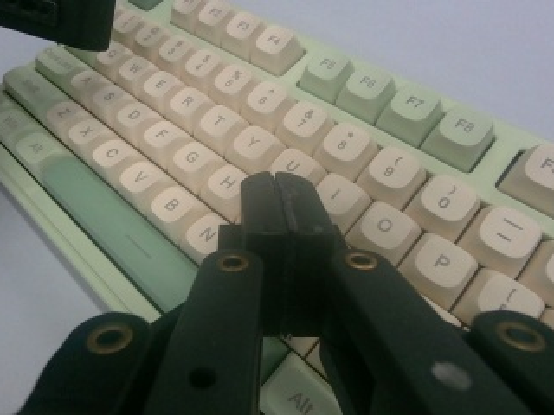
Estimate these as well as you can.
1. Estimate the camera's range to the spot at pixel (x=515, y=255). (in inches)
approx. 4.4 in
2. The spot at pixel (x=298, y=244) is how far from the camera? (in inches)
approx. 2.9 in
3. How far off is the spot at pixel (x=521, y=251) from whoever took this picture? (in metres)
approx. 0.112 m
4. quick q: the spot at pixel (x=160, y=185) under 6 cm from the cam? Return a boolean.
false
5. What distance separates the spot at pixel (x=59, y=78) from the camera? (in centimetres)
approx. 17.2 cm
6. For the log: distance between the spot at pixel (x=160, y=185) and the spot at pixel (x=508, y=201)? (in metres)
approx. 0.117 m
